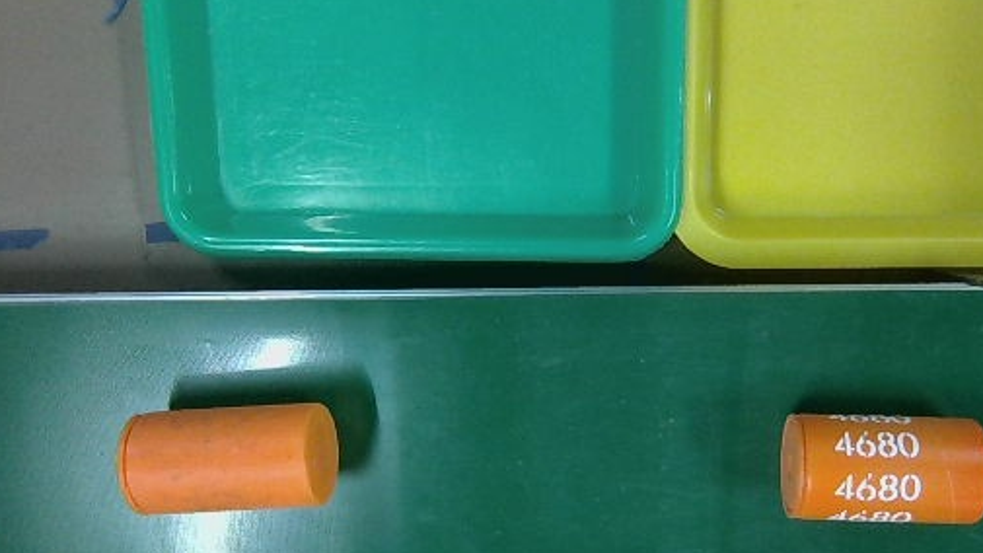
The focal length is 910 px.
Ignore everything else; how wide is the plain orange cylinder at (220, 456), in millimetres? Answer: Roughly 44mm
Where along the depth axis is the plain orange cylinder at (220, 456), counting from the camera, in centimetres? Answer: Roughly 38.7cm
